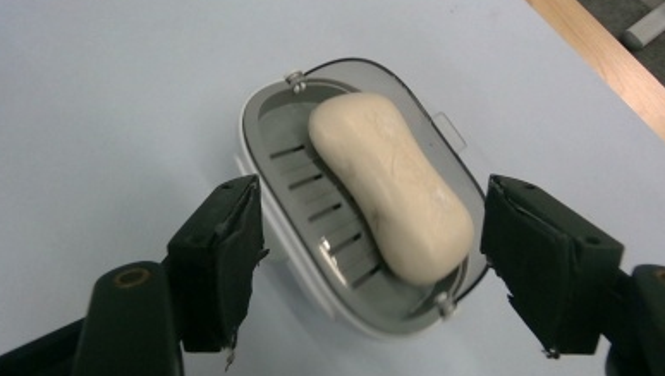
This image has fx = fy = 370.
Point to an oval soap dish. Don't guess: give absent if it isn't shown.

(x=258, y=136)

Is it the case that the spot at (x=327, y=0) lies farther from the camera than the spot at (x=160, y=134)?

Yes

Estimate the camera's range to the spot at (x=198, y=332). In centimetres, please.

About 7.3 centimeters

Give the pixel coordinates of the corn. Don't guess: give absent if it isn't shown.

absent

